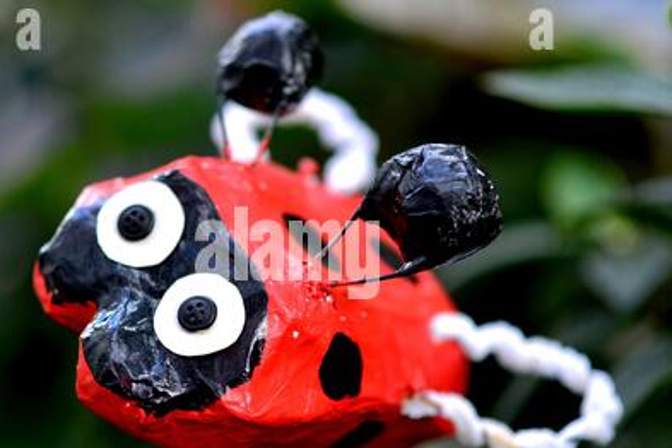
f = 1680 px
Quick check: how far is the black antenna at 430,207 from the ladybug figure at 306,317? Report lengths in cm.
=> 5 cm
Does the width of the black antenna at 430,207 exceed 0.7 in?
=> yes
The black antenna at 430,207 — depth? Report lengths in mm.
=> 450 mm
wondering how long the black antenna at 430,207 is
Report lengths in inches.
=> 2 in
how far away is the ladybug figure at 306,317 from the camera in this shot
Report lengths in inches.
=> 18 in
